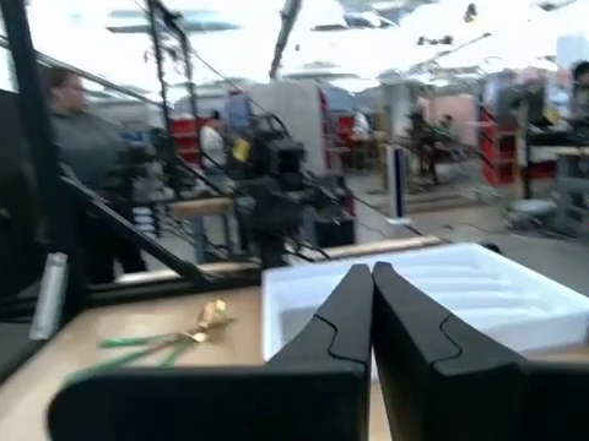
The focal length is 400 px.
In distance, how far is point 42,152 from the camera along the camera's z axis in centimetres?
69.8

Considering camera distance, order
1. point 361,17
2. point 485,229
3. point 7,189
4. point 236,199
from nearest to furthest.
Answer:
point 236,199, point 7,189, point 485,229, point 361,17

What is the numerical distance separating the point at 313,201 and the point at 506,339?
0.322 meters

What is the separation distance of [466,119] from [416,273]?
4.963m

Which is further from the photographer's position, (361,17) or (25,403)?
(361,17)

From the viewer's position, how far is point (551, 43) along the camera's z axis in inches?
162.29

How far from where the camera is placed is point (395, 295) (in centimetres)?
8.3

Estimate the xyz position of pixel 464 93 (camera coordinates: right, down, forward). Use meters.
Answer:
(2.186, -1.635, 4.951)

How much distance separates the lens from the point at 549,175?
4.023 metres

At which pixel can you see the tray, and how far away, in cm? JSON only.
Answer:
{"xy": [492, 300], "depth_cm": 54.5}

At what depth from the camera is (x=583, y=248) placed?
10.503ft

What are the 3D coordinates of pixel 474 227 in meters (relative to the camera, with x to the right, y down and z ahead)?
(1.848, 0.069, 3.959)

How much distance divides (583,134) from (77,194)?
400.8 cm

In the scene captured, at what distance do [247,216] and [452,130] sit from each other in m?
5.048

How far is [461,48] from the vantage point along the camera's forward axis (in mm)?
4847

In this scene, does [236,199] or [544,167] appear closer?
[236,199]

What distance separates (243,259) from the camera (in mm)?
890

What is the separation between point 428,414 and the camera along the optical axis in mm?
59
